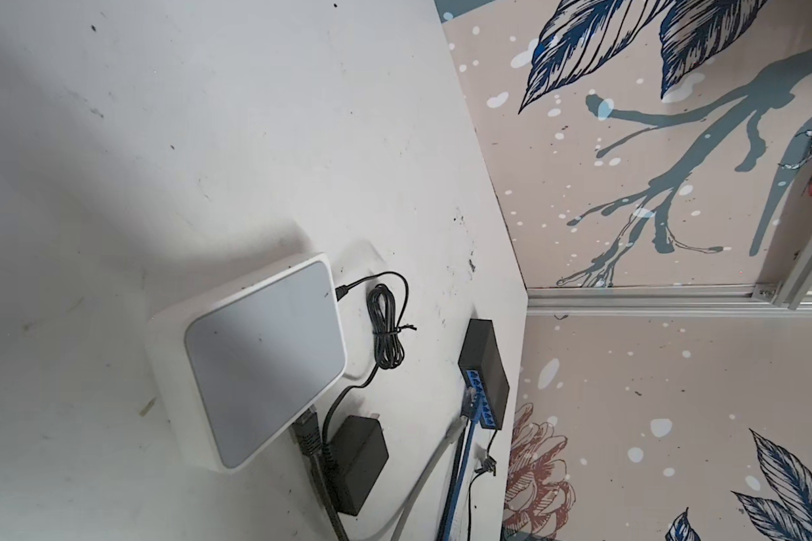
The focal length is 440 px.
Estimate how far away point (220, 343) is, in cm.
18.3
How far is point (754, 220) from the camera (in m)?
0.646
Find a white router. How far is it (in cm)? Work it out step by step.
Location: (245, 348)
Endpoints: (227, 284), (282, 431)
Size in pixels = √((282 − 227)² + (431 − 284)²) = 157 px
Physical size ≈ 7.2 cm
Distance = focal length × physical size ÷ size in pixels = 440 × 7.2 ÷ 157 = 20.2 cm
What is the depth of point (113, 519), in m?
0.168
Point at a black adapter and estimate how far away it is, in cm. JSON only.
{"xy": [359, 446], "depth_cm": 28.3}
